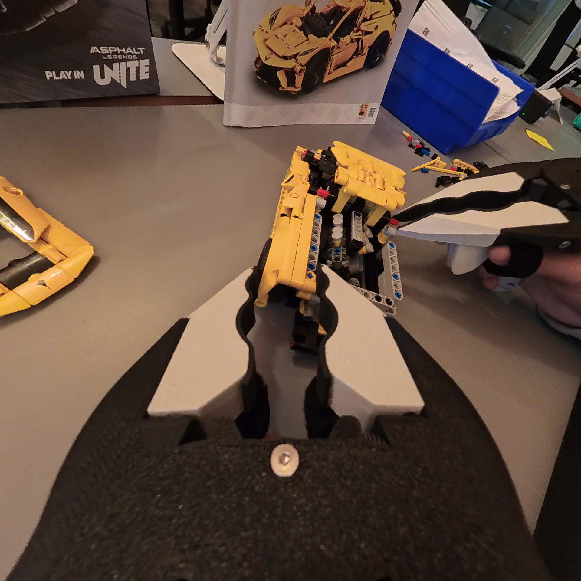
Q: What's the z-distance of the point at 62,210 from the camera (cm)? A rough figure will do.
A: Close to 18 centimetres.
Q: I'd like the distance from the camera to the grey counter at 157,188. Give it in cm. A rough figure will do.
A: Somewhere near 21 centimetres.
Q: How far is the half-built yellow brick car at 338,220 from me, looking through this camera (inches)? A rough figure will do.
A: Approximately 7 inches.
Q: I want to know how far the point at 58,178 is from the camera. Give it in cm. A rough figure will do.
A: I'd estimate 19 centimetres.
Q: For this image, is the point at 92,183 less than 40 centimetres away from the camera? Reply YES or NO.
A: YES
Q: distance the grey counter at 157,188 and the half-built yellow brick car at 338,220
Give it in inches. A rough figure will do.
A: About 6 inches, straight-line.
